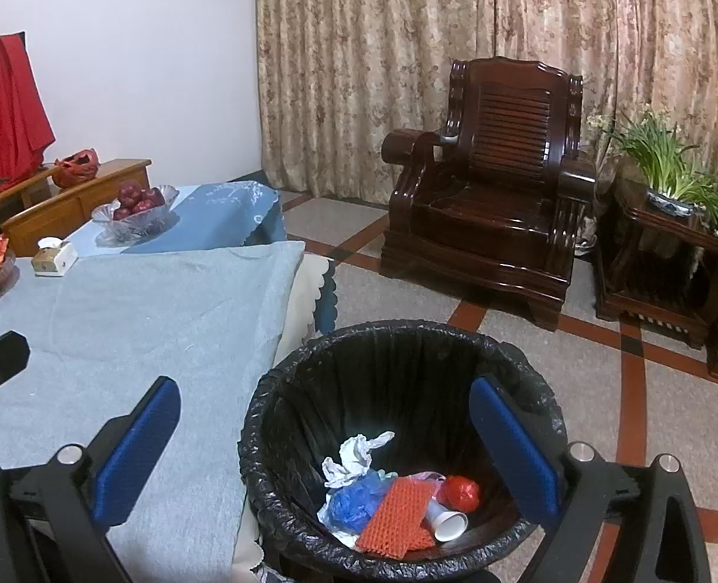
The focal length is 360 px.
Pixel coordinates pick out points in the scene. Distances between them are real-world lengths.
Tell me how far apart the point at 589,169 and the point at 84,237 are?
1.669 m

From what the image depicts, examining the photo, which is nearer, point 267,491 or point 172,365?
point 267,491

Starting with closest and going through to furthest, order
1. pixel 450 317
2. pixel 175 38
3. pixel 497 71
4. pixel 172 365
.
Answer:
pixel 172 365 → pixel 450 317 → pixel 497 71 → pixel 175 38

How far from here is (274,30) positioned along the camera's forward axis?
2.127 meters

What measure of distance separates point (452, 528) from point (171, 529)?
14.20 inches

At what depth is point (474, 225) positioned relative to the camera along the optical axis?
4.224 feet

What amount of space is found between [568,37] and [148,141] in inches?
99.03

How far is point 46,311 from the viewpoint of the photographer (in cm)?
54.4

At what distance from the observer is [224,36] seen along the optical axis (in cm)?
198.7

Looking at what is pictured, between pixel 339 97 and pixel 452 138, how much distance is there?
0.931 m

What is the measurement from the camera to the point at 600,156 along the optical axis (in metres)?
1.449

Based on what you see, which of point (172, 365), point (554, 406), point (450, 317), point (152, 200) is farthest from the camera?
point (450, 317)

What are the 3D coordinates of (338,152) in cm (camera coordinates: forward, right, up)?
(239.2, -13.0, 97.2)

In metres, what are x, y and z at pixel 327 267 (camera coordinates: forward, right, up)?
(0.733, -0.065, 0.048)

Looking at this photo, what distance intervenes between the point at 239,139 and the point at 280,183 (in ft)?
1.615

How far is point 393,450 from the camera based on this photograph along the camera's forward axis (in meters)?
0.522

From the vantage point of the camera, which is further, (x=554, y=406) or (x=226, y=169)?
(x=226, y=169)

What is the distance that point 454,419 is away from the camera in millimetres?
488

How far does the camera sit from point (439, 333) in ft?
1.555

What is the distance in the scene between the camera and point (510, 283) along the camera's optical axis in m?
1.295

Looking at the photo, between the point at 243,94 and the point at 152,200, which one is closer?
the point at 152,200

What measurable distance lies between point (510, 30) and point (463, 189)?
37.64 inches

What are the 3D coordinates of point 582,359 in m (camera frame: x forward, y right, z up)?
(1.123, 0.821, -0.255)
